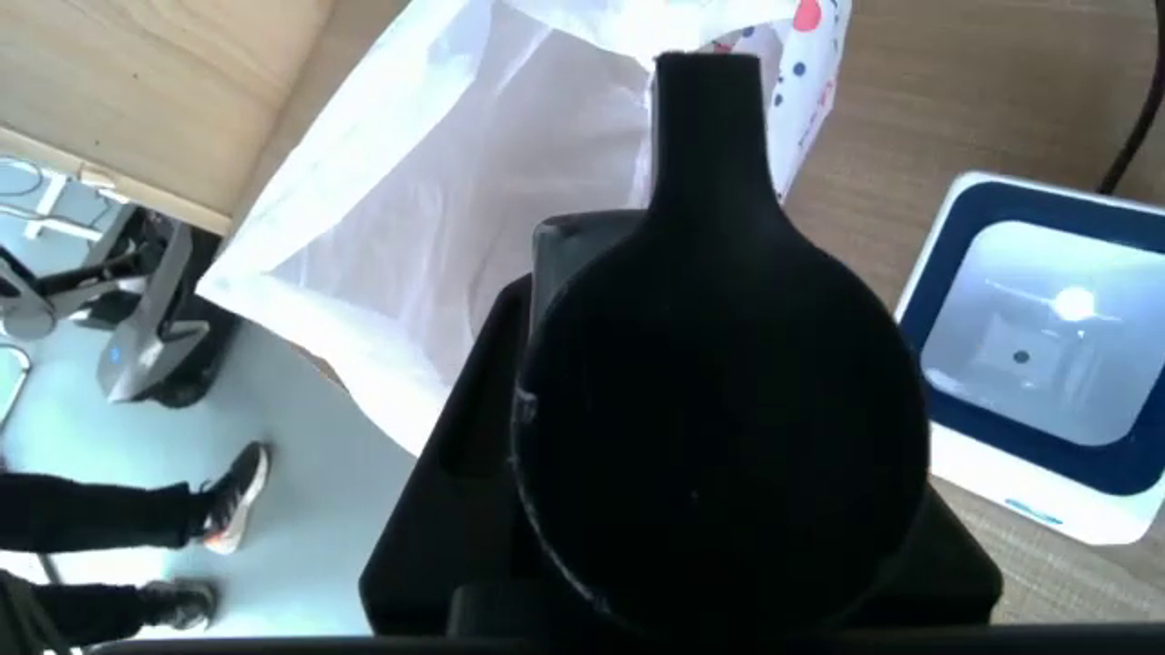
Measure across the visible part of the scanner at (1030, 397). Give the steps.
Physical size: about 11.7 cm
Edges: (1030, 182), (1030, 519)
Size in pixels = 519 - 182 = 337 px
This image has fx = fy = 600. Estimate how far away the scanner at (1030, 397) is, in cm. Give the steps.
Distance from the camera = focal length * physical size / size in pixels = 600 * 11.7 / 337 = 20.8 cm
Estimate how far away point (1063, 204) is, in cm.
20.3
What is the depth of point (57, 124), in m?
0.473
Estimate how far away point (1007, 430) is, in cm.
20.2
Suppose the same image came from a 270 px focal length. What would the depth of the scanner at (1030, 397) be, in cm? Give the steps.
Distance from the camera = focal length * physical size / size in pixels = 270 * 11.7 / 337 = 9.4 cm
